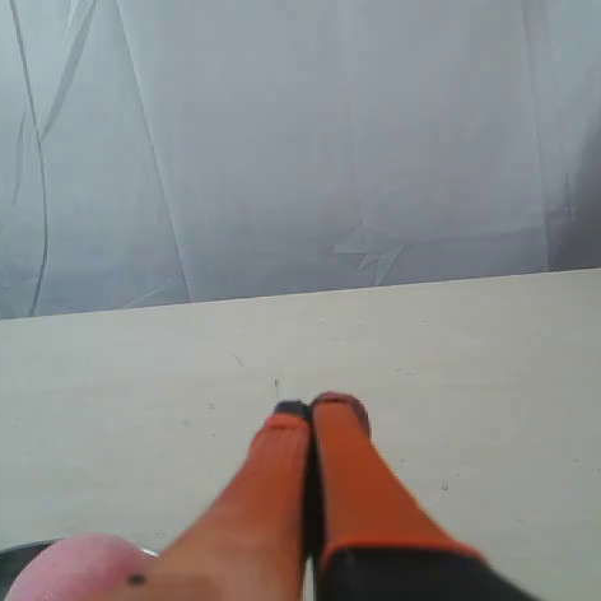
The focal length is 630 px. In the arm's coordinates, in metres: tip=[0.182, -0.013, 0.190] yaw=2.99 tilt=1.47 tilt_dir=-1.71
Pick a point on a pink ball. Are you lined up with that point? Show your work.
Pink ball: pixel (83, 574)
Going straight down, the gripper lands: below the image
Offset right in the image ≈ -0.128 m
Offset up in the image ≈ 0.115 m
Image right, in the arm's axes = (cos(yaw), sin(yaw)) = (cos(2.99), sin(2.99)) = (-0.989, 0.151)
Image up, in the arm's axes = (-sin(yaw), cos(yaw)) = (-0.151, -0.989)
Move = offset right * image right + offset up * image up = -0.128 * (-0.989, 0.151) + 0.115 * (-0.151, -0.989) = (0.109, -0.133) m
Target = tip + move = (0.182, -0.013) + (0.109, -0.133) = (0.291, -0.146) m
Distance to move = sqrt(0.109^2 + (-0.133)^2) = 0.172 m
Lined up (within 0.02 m)? 0.172 >= 0.02, so no
